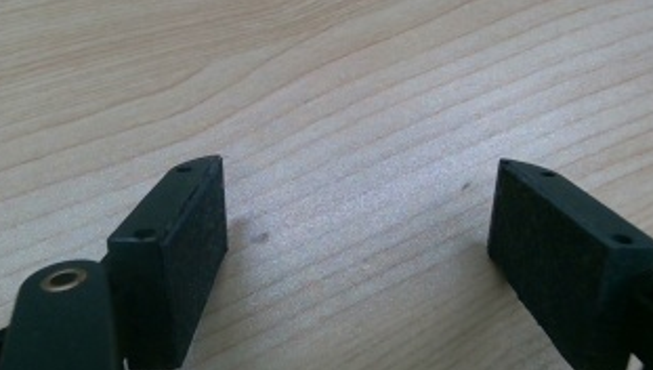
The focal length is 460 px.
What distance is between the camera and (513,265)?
0.127m

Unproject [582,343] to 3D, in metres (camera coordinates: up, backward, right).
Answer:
(-0.030, -0.090, 0.049)

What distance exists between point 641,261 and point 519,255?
0.041 meters

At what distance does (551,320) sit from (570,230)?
23 mm

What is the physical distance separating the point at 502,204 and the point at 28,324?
117 millimetres

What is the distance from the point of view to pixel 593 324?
0.087 m

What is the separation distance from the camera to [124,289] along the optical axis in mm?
72

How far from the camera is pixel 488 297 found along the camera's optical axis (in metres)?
0.102

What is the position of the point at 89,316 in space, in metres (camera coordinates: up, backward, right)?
(-0.017, -0.058, -0.030)

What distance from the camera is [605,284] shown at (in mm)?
82

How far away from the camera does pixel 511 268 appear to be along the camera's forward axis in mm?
128

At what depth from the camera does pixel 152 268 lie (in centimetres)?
6.9

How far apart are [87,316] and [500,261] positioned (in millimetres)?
114

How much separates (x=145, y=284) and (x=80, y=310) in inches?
0.52

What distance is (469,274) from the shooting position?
105 millimetres

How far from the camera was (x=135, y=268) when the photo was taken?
2.74 inches

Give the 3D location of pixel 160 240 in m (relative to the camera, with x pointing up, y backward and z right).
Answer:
(-0.008, -0.069, -0.025)

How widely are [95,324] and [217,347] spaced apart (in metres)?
0.041
